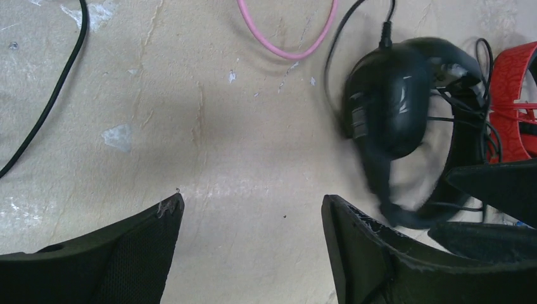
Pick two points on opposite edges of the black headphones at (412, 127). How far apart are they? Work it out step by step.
Actual size ≈ 17.3 cm
Edges: (411, 228), (414, 38)
Size in pixels = √((414 - 411)² + (228 - 38)²) = 190 px
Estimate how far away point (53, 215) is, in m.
0.16
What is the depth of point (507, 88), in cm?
32.2
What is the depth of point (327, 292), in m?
0.29
